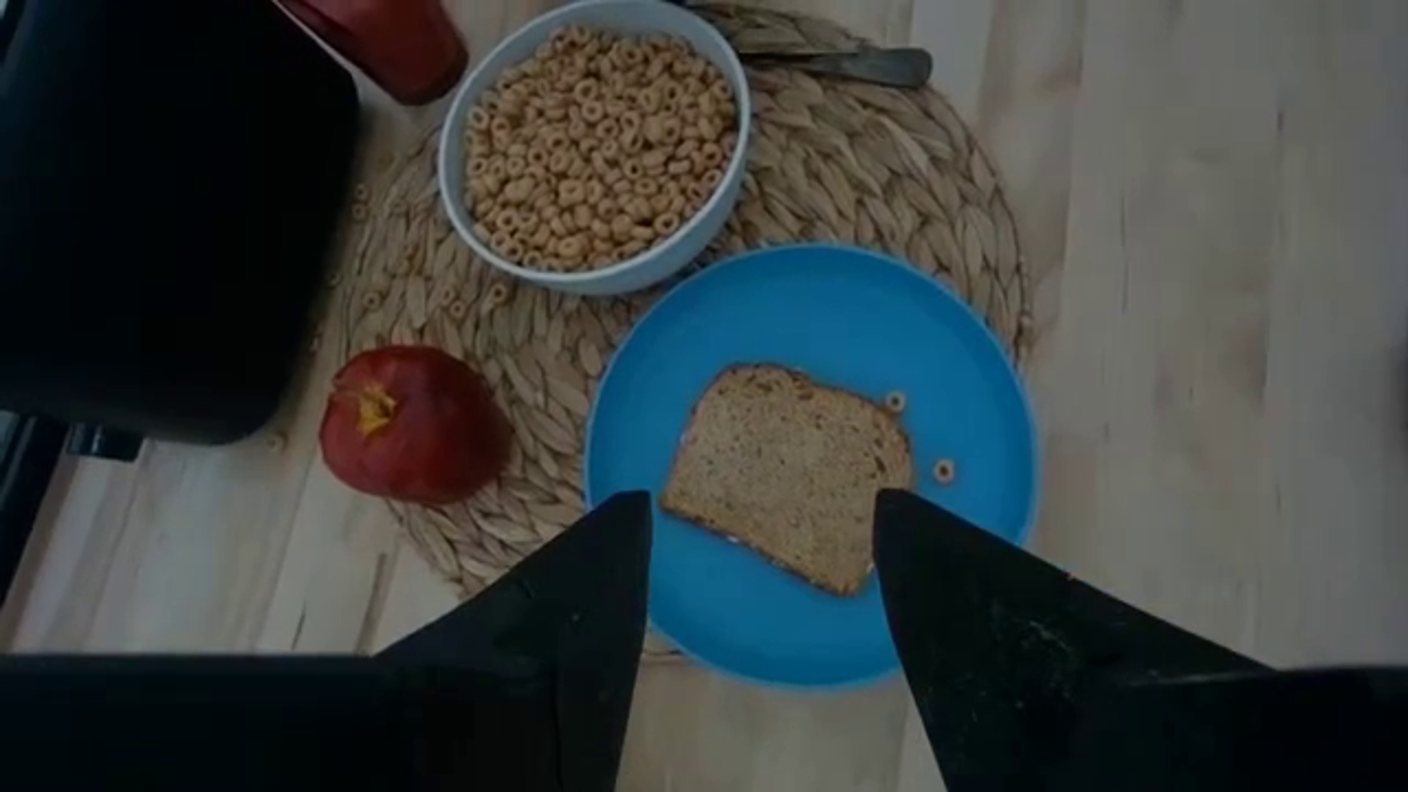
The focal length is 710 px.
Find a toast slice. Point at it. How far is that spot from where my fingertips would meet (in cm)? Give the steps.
Where the fingertips would meet: pixel (774, 527), depth ≈ 11.0 cm
Toast slice: pixel (790, 471), depth ≈ 33.3 cm
Ahead = object depth - fingertip depth = 33.3 - 11.0 = 22.3 cm
Right of the fingertips ≈ 2.8 cm
Down from the fingertips ≈ 1.3 cm
Total distance = sqrt(ahead^2 + right^2 + down^2) = sqrt(22.3^2 + 2.8^2 + 1.3^2) = 22.5 cm
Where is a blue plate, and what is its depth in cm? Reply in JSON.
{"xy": [969, 419], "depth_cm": 32.7}
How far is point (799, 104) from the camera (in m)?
0.40
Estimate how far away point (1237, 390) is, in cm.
33.4
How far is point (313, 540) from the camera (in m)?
0.40
